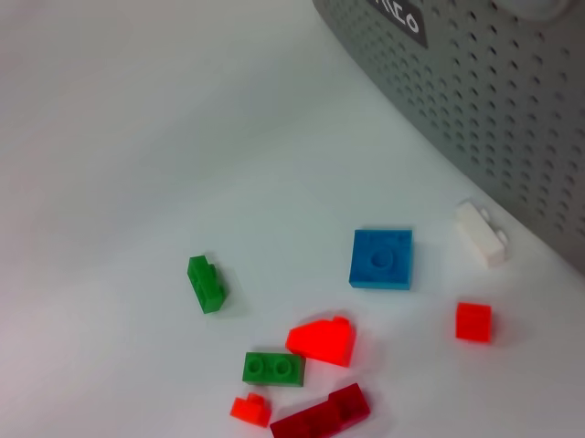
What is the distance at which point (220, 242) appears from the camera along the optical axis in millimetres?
351

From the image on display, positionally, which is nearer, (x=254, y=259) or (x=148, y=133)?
(x=254, y=259)

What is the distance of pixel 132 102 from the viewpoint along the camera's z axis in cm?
43.4

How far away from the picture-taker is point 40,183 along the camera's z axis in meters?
0.43

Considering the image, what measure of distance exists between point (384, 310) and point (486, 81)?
133mm

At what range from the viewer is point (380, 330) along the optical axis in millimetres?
294

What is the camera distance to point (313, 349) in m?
0.29

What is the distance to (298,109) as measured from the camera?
0.38 metres

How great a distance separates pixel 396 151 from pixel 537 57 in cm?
15.8

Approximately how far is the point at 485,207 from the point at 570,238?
59 millimetres

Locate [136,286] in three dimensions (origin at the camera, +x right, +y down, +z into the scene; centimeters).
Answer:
(-10.4, 4.2, 35.6)

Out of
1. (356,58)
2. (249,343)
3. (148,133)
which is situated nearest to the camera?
(249,343)

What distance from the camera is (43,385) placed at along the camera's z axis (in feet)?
1.13

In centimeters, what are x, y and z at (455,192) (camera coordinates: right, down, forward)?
(8.9, -1.6, 31.5)

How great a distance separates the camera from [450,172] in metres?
0.32

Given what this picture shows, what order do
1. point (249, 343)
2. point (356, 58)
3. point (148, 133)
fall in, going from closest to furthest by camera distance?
point (249, 343) < point (356, 58) < point (148, 133)

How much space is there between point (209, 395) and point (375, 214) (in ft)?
0.46

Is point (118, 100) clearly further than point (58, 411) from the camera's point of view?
Yes

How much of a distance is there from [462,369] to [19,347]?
27.7 cm

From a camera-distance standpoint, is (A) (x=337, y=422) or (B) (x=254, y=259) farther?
(B) (x=254, y=259)

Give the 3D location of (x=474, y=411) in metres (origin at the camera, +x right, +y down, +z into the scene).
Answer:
(0.083, 0.090, 0.263)

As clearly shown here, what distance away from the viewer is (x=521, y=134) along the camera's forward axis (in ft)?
0.73

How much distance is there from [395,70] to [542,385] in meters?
0.17
